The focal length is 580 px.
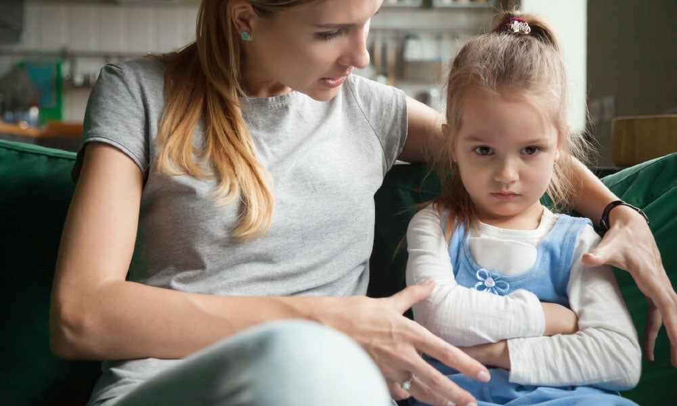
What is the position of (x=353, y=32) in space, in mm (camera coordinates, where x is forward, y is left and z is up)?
(943, -25, 278)

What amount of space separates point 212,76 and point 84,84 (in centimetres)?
445

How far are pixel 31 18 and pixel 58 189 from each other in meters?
4.45

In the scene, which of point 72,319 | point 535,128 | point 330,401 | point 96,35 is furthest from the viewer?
point 96,35

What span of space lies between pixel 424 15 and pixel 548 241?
4489 millimetres

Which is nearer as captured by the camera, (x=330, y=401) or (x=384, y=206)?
(x=330, y=401)

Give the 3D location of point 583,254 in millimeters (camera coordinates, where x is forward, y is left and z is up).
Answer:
(884, -374, -79)

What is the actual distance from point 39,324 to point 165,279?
0.38 m

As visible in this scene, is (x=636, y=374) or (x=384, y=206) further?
(x=384, y=206)

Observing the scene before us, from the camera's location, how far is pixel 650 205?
1.07 metres

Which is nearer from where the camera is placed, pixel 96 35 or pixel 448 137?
pixel 448 137

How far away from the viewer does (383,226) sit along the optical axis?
127 cm

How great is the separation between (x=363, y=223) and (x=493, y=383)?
369 mm

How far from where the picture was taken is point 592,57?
287 centimetres

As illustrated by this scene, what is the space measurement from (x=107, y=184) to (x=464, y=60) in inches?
25.1

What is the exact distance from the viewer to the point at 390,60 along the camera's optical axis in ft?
16.4

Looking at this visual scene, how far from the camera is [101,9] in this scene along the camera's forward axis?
4.90 meters

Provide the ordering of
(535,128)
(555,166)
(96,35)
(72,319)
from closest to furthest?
1. (72,319)
2. (535,128)
3. (555,166)
4. (96,35)

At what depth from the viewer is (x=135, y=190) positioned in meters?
0.88

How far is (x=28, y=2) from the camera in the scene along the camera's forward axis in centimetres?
484

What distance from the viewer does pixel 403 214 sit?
1.26m

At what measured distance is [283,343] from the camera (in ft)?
1.47

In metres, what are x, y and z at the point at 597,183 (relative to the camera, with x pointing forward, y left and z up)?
(1.08, -0.49, 0.04)
